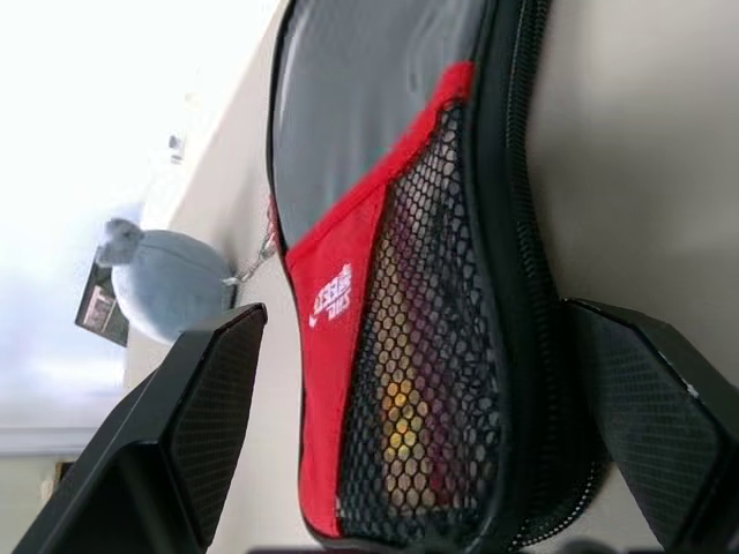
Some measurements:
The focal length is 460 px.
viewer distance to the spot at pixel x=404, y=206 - 12.8 centimetres
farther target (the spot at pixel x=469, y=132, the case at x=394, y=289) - The case at x=394, y=289
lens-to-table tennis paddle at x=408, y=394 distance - 11.3 centimetres
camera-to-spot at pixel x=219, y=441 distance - 7.4 centimetres
